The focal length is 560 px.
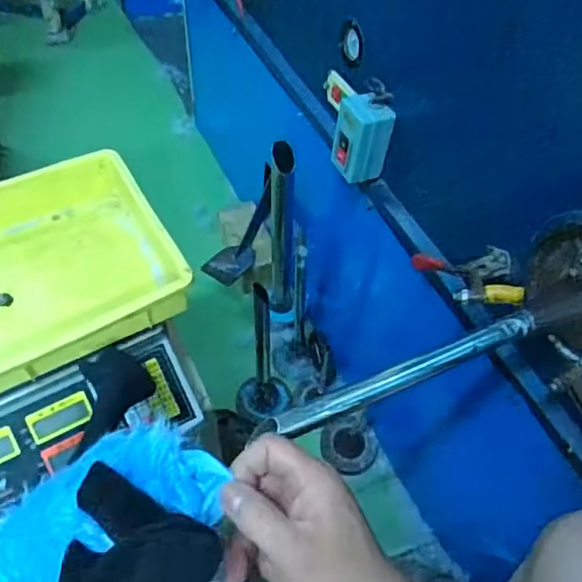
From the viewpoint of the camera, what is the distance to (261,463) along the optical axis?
353 millimetres

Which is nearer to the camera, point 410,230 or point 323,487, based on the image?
point 323,487

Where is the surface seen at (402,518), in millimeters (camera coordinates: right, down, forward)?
(194, 398, 985)

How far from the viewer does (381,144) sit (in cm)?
73.9

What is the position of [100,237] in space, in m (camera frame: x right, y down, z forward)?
(-0.232, -0.065, 0.686)

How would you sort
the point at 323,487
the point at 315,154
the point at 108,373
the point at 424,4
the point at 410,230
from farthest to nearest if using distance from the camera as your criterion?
the point at 315,154 → the point at 410,230 → the point at 424,4 → the point at 108,373 → the point at 323,487

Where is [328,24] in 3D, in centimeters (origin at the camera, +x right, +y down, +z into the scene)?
(5.2, -36.6, 77.4)

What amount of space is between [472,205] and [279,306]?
57.8cm

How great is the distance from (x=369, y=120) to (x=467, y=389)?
463 mm

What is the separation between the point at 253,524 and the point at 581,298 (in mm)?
341

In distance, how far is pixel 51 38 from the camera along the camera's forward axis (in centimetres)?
181.0

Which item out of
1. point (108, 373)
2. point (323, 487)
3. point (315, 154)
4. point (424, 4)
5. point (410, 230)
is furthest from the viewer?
point (315, 154)

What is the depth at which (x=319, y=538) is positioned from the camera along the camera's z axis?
12.62 inches

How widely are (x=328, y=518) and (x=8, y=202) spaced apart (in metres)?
0.55

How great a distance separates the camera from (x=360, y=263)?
108.5 centimetres

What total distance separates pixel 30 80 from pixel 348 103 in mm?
1316

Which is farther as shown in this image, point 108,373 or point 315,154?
point 315,154

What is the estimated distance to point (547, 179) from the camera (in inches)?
21.28

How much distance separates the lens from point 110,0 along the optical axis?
2.00 metres

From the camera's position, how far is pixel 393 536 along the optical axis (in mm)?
982

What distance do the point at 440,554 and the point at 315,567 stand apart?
0.68 meters

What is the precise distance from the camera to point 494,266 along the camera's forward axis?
59.1cm

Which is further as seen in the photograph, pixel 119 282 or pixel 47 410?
pixel 119 282
